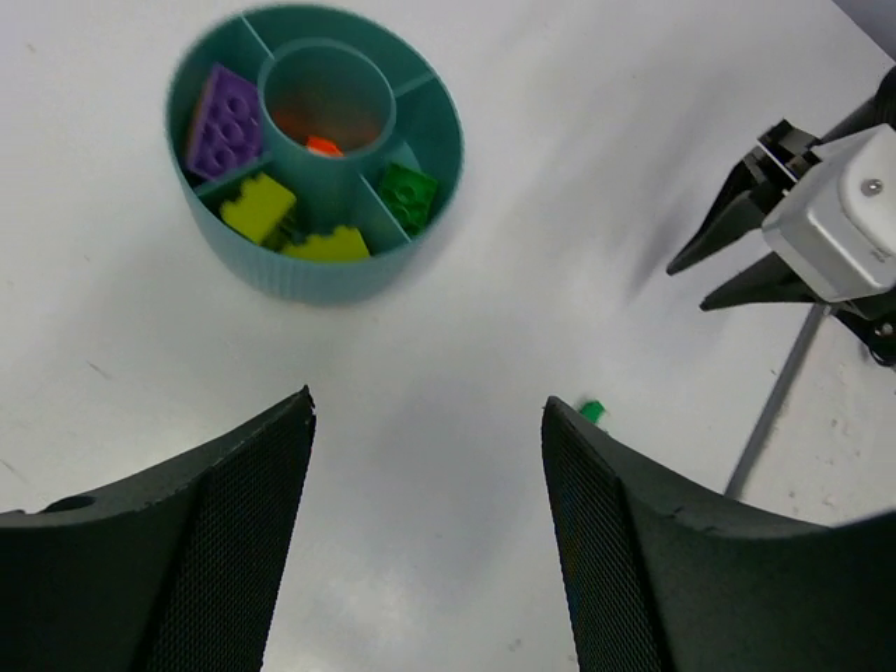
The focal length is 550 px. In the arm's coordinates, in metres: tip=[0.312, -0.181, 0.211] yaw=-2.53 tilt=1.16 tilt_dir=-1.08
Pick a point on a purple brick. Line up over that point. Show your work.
Purple brick: at (226, 133)
Going straight down, the gripper lands at: (351, 447)
Error right in the picture ≈ -0.081 m
Error up in the picture ≈ 0.157 m
Picture right, in the arm's axes = (cos(yaw), sin(yaw)) = (cos(-2.53), sin(-2.53)) = (-0.819, -0.574)
Picture up, in the arm's axes = (-sin(yaw), cos(yaw)) = (0.574, -0.819)
Move = error right * picture right + error up * picture up = -0.081 * (-0.819, -0.574) + 0.157 * (0.574, -0.819) = (0.156, -0.082) m
New position = tip + move = (0.312, -0.181) + (0.156, -0.082) = (0.468, -0.263) m
Length of the move = sqrt(0.156^2 + (-0.082)^2) = 0.176 m
Lined up to begin with (within 0.02 m)? 0.176 >= 0.02, so no
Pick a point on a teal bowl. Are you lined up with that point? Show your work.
Teal bowl: at (346, 80)
Going straight down, the gripper lands at: (351, 447)
Error right in the picture ≈ -0.023 m
Error up in the picture ≈ 0.178 m
Picture right, in the arm's axes = (cos(yaw), sin(yaw)) = (cos(-2.53), sin(-2.53)) = (-0.819, -0.574)
Picture up, in the arm's axes = (-sin(yaw), cos(yaw)) = (0.574, -0.819)
Move = error right * picture right + error up * picture up = -0.023 * (-0.819, -0.574) + 0.178 * (0.574, -0.819) = (0.121, -0.133) m
New position = tip + move = (0.312, -0.181) + (0.121, -0.133) = (0.433, -0.314) m
Length of the move = sqrt(0.121^2 + (-0.133)^2) = 0.180 m
Lined up (within 0.02 m)? 0.180 >= 0.02, so no
